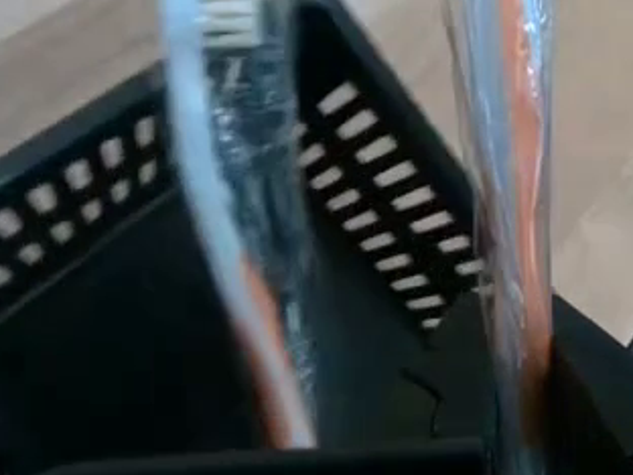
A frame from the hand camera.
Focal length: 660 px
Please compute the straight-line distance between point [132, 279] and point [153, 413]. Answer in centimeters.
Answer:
~3.1 centimeters
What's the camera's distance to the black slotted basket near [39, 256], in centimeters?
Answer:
~14.6 centimeters
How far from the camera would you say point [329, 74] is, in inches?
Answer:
~5.3 inches
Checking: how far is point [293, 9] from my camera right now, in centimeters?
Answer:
~12.3 centimeters
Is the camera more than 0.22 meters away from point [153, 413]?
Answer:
No
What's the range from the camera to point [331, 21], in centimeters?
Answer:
~12.5 centimeters
